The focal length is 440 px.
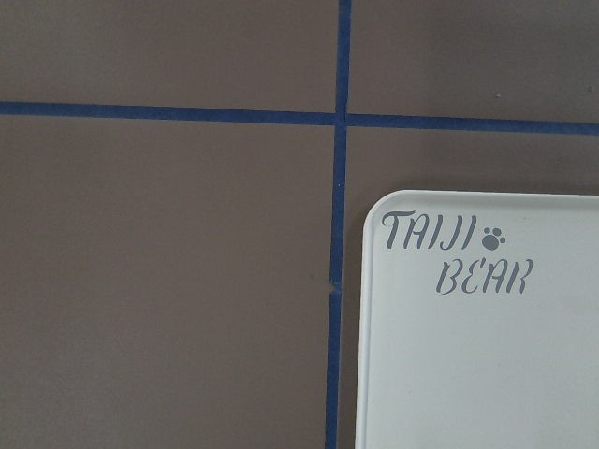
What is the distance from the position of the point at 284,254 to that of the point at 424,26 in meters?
0.21

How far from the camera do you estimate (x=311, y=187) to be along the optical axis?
35.0 cm

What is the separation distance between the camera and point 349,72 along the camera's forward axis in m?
0.34

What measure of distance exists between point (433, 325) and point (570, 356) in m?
0.12

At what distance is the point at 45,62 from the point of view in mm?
331

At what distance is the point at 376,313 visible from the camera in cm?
35.8

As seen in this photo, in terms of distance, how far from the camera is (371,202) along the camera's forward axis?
353mm

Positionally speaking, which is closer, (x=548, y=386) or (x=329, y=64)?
(x=329, y=64)

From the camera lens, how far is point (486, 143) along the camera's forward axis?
35.5 centimetres

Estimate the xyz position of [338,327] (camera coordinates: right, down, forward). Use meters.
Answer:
(0.032, 0.084, 0.360)

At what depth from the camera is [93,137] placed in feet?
1.11

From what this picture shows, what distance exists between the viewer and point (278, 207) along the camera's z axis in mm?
349

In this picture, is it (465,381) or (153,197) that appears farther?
(465,381)

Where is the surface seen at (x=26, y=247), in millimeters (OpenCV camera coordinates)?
(-215, 16, 341)

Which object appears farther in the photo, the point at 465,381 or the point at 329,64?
the point at 465,381

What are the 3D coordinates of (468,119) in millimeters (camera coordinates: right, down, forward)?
(136, -87, 352)

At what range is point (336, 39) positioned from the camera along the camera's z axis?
0.34 m

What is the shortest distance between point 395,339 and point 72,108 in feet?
1.03

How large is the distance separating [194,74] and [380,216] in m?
0.18

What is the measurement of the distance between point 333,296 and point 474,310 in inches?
4.68

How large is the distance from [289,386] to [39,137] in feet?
0.92
